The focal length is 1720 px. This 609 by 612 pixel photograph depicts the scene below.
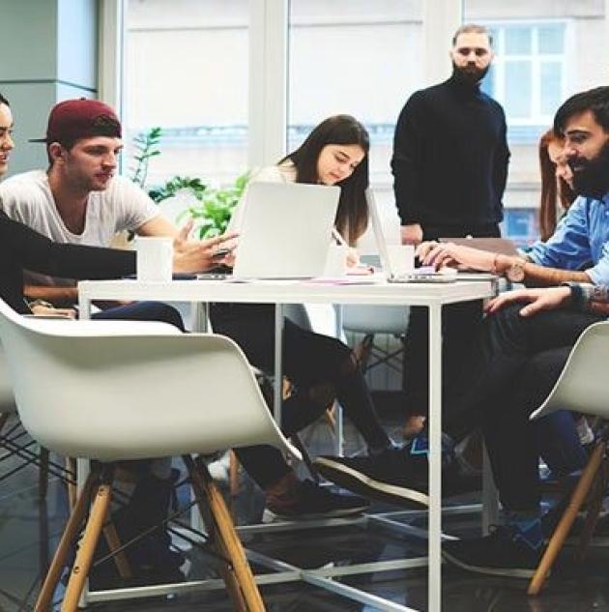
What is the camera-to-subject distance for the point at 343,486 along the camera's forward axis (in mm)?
4273

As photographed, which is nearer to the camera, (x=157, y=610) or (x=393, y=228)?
(x=157, y=610)

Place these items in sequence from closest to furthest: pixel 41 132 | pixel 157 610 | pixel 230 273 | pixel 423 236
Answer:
pixel 157 610 → pixel 230 273 → pixel 423 236 → pixel 41 132

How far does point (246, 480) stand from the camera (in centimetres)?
603

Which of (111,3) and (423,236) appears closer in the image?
(423,236)

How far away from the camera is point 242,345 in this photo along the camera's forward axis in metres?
5.01

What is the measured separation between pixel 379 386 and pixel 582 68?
1994 millimetres

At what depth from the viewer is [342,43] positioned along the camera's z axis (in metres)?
9.36

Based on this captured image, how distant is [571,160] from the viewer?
443 centimetres

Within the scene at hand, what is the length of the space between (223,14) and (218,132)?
26.1 inches

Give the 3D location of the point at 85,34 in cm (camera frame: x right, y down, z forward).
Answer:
(-118, -146, 922)

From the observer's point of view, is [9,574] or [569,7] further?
[569,7]

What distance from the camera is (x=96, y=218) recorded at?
5180 millimetres

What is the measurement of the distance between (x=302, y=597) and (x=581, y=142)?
4.60 ft

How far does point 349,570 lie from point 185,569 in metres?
0.44

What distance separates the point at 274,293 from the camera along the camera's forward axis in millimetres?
3391

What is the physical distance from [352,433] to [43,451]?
278 cm

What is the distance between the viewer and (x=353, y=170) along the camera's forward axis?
18.6ft

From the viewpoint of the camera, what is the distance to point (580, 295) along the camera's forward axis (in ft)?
13.5

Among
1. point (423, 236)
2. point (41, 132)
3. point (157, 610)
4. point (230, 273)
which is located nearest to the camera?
point (157, 610)

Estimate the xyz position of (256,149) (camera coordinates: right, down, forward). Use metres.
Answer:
(-0.26, -0.85, 9.34)

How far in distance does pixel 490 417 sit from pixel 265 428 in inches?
48.7

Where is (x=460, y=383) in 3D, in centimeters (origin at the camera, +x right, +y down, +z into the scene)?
(38, 19, 412)
